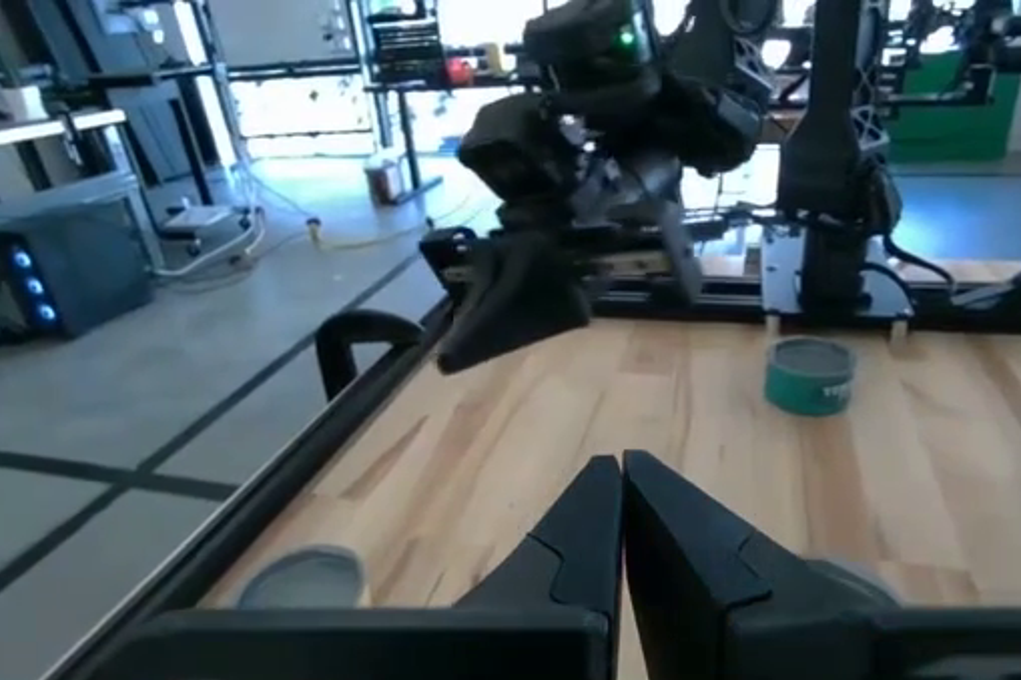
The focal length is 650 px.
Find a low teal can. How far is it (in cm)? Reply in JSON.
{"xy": [811, 372], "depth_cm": 47.1}
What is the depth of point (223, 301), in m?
3.097
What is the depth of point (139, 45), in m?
3.591
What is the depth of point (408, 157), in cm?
438.6
